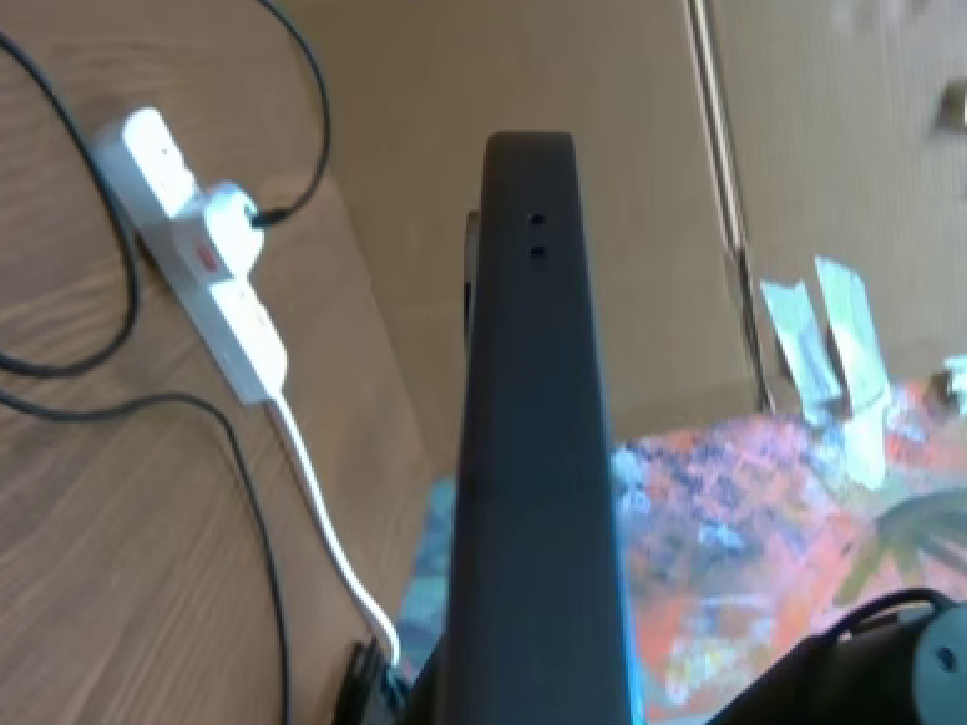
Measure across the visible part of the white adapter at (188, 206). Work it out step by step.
Physical size: about 19.7 cm
Edge pixels: (133, 116), (285, 365)
Size in the image = sqrt((285 - 133)^2 + (365 - 116)^2) = 292 px
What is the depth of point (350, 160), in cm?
93.0
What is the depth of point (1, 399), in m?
0.347
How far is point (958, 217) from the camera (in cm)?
94.9
